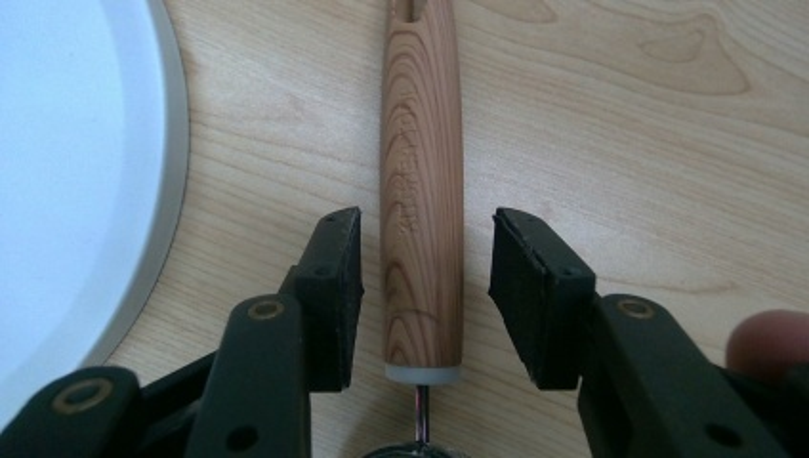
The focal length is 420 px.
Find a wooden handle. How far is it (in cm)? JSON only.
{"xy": [422, 142], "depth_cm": 10.7}
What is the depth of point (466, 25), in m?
0.129
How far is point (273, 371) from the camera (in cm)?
5.6
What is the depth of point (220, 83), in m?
0.126
